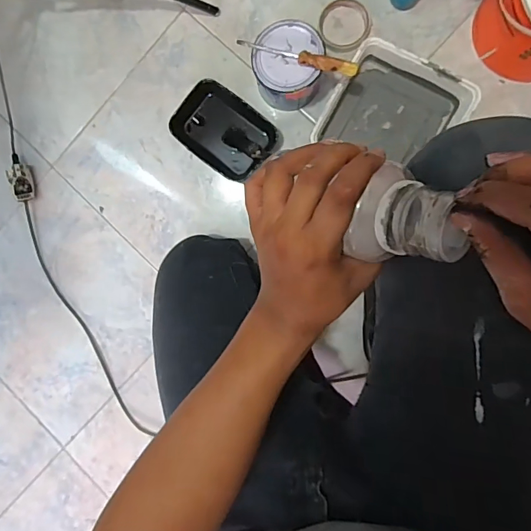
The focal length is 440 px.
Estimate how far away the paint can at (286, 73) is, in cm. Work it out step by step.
Edges: (287, 19), (287, 111)
Actual span parallel to the image plane ≈ 15.0 cm
Span in the image = 111 - 19 = 92 px
Distance from the camera = focal length × actual span / span in the image = 440 × 15.0 / 92 = 71.7 cm
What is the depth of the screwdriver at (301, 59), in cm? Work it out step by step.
Edges: (236, 42), (358, 71)
Actual span parallel to the image plane ≈ 18.5 cm
Span in the image = √((358 - 236)² + (71 - 42)²) = 125 px
Distance from the camera = focal length × actual span / span in the image = 440 × 18.5 / 125 = 65.1 cm
